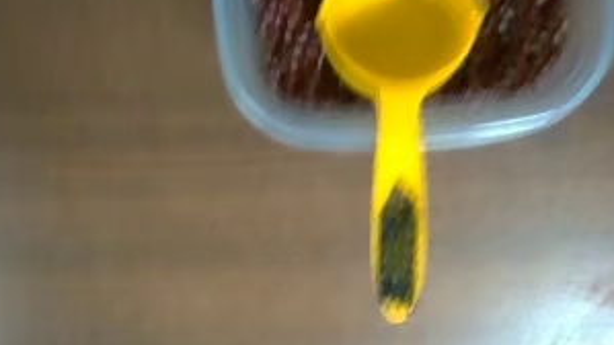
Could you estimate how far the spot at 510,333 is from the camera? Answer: Looks like 36.9 cm.
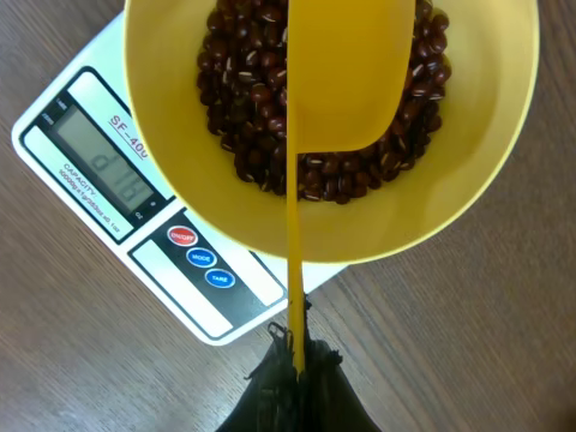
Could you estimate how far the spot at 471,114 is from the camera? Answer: Looks like 13.2 cm.
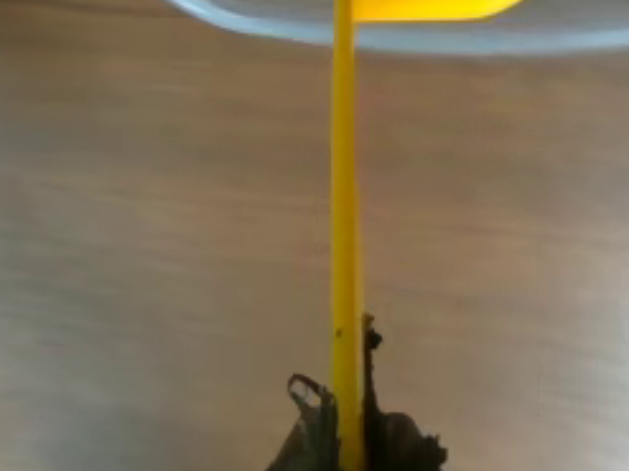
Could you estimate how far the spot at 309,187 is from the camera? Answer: Looks like 30.1 cm.
